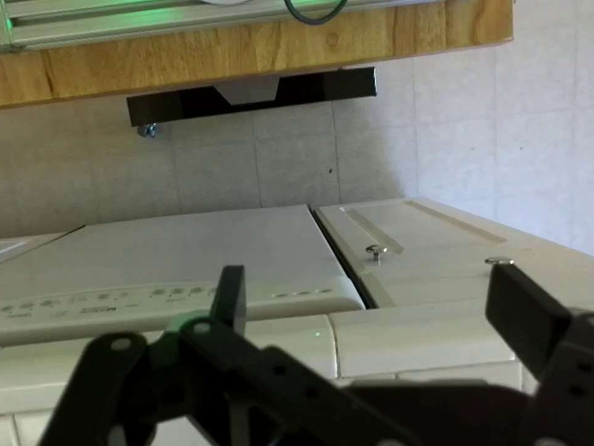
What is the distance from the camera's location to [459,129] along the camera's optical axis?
128.0 centimetres

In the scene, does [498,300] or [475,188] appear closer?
[498,300]

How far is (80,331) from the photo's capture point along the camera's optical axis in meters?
0.437

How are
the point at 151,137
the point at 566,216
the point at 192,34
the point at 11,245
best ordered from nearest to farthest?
1. the point at 192,34
2. the point at 11,245
3. the point at 151,137
4. the point at 566,216

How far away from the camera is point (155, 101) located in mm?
1177

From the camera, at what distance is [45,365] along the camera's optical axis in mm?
381

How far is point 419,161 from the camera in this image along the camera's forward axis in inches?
51.01

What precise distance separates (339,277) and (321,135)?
0.805 m

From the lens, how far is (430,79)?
1.248m

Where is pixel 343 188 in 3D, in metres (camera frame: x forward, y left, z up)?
(1.302, -0.131, 0.100)

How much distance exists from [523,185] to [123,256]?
1.106 metres

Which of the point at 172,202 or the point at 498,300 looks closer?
the point at 498,300

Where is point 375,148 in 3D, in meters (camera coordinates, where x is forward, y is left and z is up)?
(1.283, -0.221, 0.208)

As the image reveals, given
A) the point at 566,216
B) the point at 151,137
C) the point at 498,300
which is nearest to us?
the point at 498,300

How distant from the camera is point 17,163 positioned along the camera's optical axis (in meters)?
1.252

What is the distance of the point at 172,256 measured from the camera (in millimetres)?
753

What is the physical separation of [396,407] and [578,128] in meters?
1.458

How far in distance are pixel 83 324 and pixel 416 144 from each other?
1.054 metres

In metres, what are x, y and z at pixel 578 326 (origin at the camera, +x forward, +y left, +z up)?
(0.116, -0.071, -0.026)

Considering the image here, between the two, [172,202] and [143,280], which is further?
[172,202]

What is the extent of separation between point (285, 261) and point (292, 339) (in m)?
0.273

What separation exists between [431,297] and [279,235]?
0.427m

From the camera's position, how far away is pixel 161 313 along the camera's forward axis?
46.1cm
